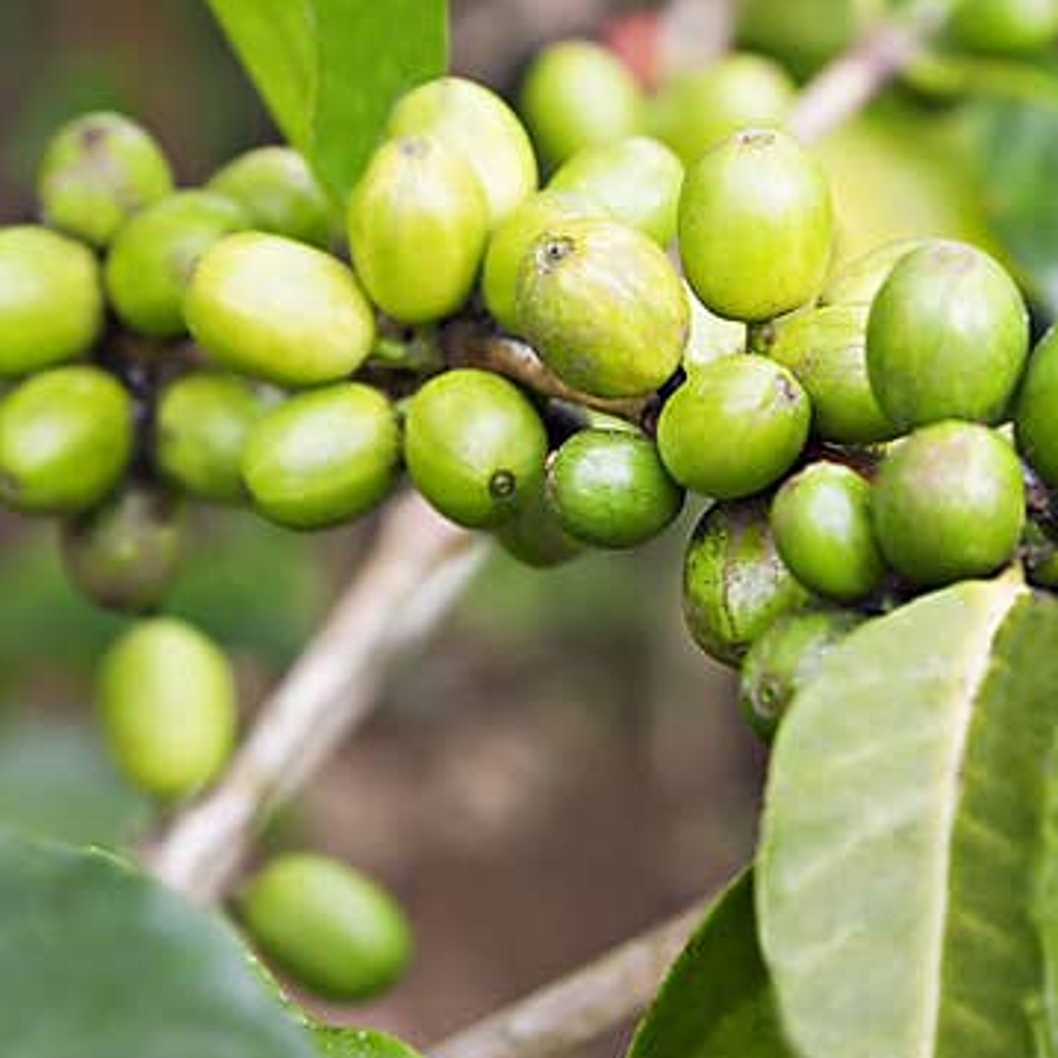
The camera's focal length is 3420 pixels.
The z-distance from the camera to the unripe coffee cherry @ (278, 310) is 27.0 cm.
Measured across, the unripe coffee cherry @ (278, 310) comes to 1.1 cm.
